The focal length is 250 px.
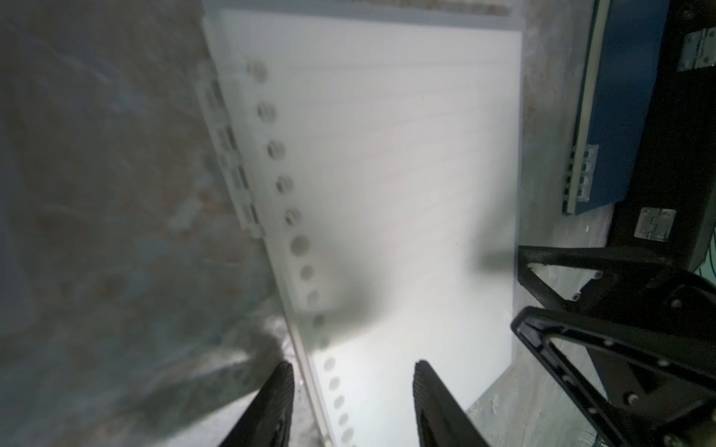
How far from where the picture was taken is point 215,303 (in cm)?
8.3

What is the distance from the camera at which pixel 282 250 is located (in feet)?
0.296

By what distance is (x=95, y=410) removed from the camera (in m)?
0.072

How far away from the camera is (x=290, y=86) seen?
0.262ft

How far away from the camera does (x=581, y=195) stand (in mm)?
208

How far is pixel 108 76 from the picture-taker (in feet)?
0.197

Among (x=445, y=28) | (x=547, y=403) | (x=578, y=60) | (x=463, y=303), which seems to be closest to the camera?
(x=445, y=28)

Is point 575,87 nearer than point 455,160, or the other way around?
point 455,160

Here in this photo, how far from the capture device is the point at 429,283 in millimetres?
134

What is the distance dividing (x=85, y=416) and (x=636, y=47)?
40.6 centimetres

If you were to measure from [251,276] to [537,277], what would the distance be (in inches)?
7.58

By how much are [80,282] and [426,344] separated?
0.147 m

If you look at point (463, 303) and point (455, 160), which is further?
point (463, 303)

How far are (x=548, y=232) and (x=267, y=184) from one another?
228 millimetres

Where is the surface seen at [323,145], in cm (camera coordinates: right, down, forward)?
(-1.1, -2.7, 8.9)

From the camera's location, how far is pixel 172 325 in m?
0.078

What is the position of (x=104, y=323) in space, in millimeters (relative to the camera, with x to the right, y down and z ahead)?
(-69, 25, 69)

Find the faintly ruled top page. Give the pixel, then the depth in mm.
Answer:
(388,174), 104 mm
